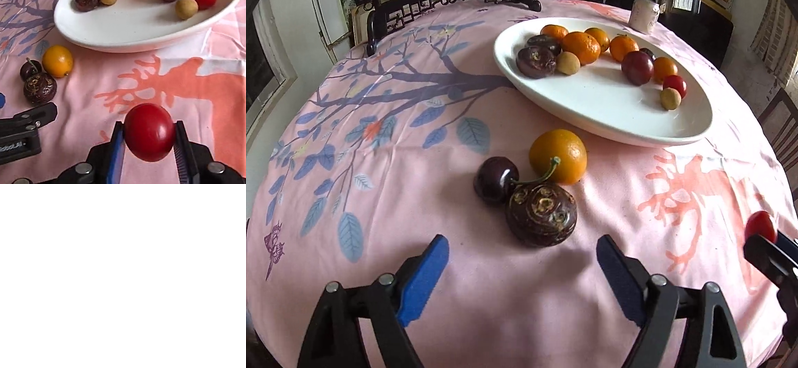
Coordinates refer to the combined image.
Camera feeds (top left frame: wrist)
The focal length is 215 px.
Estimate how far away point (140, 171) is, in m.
0.151
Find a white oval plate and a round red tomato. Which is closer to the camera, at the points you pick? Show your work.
White oval plate: pixel (119, 28), depth: about 25.6 cm
Round red tomato: pixel (150, 133), depth: about 10.6 cm
Compare the depths: 10.6 < 25.6
Closer to the camera: round red tomato
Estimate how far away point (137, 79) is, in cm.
20.8
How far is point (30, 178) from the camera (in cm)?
15.7
